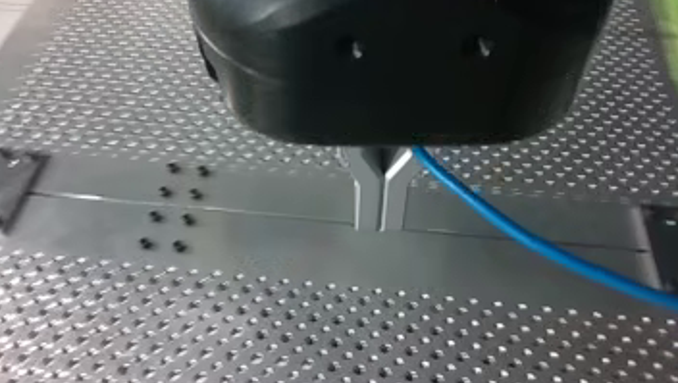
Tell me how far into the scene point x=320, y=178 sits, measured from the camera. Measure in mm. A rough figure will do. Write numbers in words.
Five hundred seventy-five millimetres
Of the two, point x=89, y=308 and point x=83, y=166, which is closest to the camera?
Point x=89, y=308
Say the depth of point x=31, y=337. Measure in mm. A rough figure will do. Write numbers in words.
Four hundred seventy millimetres
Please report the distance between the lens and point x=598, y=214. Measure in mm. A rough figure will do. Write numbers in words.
Five hundred fifty millimetres
